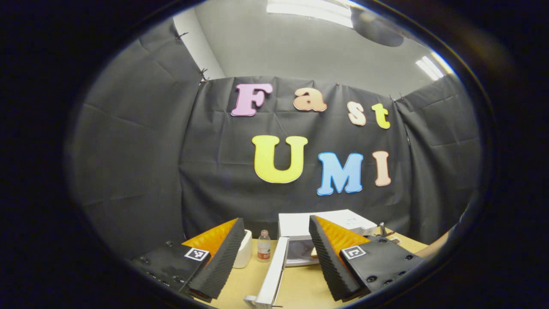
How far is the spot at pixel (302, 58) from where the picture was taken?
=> 174.5 cm.
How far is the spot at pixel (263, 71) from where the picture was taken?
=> 216.0 cm.
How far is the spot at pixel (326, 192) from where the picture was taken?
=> 84.7 cm.
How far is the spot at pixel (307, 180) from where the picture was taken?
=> 85.8 cm.
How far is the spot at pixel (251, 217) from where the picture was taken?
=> 77.9 cm.
